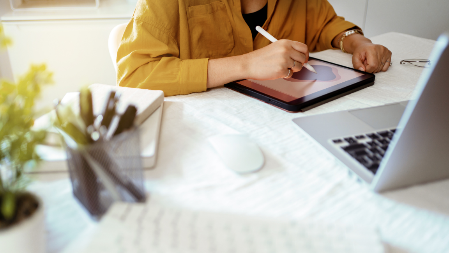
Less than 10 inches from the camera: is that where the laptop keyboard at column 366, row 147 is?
No.
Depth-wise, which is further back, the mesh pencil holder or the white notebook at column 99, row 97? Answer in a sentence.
That would be the white notebook.
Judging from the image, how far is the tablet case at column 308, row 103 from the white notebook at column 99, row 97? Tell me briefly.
Roughly 15.7 inches in a straight line.
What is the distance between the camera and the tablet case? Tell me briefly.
Roughly 27.8 inches.
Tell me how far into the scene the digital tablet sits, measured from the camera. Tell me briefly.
Depth: 30.8 inches.
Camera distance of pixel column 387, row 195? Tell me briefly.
Somewhere near 19.1 inches.
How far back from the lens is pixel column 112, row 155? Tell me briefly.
Approximately 16.7 inches.
